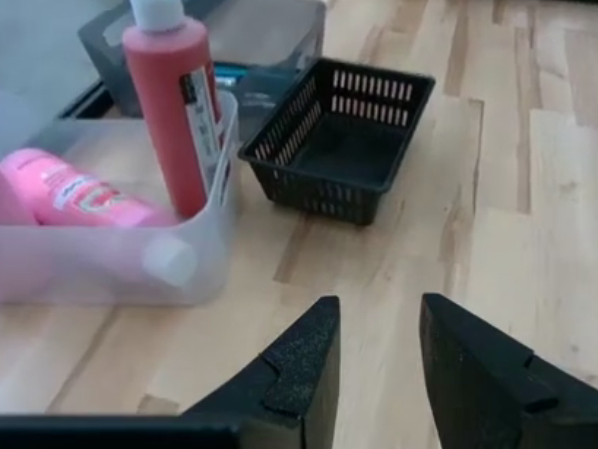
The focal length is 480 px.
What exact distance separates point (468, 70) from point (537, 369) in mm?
508

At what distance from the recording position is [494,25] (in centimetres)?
58.1

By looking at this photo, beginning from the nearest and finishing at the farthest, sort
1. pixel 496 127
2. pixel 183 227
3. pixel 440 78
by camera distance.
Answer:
1. pixel 183 227
2. pixel 496 127
3. pixel 440 78

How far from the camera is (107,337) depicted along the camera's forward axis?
313mm

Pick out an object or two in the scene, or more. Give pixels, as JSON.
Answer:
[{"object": "clear bin", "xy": [85, 249]}]

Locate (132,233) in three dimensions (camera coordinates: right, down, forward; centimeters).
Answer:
(-9.3, 0.5, 27.3)

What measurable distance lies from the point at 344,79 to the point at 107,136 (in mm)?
208

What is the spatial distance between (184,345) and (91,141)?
0.198 meters

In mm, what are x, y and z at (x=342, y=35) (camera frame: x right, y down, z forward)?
(55, -232, 582)

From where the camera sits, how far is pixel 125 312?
326 mm

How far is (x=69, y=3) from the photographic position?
2.917m

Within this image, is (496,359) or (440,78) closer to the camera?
(496,359)

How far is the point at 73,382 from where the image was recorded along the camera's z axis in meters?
0.294

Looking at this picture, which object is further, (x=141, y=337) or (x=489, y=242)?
(x=489, y=242)

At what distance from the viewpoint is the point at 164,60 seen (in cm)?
27.9

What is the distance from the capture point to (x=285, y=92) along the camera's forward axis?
0.405 meters

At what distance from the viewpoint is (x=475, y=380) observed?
0.232ft

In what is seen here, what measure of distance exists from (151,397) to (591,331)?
0.911ft
